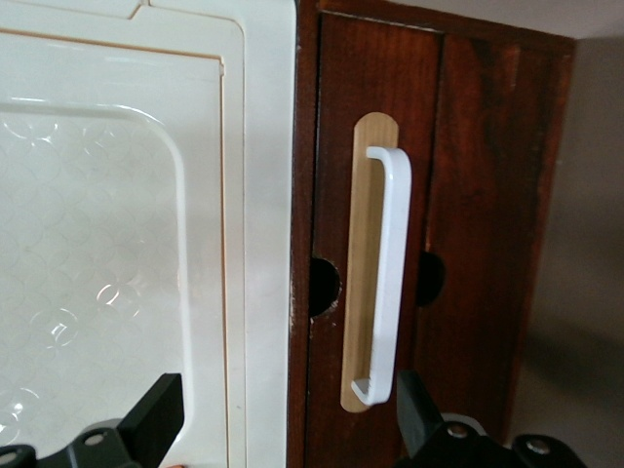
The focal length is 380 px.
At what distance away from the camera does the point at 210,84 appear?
0.647 feet

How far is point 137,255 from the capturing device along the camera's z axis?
20.7cm

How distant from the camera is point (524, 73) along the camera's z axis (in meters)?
0.253

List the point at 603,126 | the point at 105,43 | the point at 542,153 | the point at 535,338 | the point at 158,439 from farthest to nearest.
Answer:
the point at 535,338 → the point at 542,153 → the point at 603,126 → the point at 105,43 → the point at 158,439

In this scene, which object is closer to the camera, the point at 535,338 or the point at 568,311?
the point at 568,311

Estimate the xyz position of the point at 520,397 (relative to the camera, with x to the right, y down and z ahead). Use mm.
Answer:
(174, 134, 319)

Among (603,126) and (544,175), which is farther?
(544,175)

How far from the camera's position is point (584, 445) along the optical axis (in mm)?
267

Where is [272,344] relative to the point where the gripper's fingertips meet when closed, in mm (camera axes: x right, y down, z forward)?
(-16, 16, 84)

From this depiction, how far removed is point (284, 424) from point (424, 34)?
271 mm

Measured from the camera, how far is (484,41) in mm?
238

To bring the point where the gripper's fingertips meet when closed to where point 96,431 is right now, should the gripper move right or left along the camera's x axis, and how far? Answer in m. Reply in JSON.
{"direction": "left", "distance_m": 0.048}

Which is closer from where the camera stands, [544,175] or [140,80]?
[140,80]

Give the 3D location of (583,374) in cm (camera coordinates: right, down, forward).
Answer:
(19.1, 9.7, 26.8)

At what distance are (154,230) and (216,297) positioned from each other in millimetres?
54

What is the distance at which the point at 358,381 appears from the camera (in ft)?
0.878

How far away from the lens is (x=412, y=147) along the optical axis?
24.2cm

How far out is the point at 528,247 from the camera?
0.961ft

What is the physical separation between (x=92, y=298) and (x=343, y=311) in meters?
0.151

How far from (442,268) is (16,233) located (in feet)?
0.837

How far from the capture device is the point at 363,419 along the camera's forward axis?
0.282 m

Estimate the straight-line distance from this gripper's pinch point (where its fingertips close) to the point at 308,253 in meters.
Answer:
0.086

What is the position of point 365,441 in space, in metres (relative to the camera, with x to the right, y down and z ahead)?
(0.039, 0.155, 0.288)

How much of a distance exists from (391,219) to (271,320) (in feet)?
0.326

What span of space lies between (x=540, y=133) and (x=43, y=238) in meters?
0.318

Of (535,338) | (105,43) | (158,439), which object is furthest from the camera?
(535,338)

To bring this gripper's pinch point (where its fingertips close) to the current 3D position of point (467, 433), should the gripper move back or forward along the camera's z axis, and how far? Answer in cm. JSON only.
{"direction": "back", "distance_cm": 6.3}
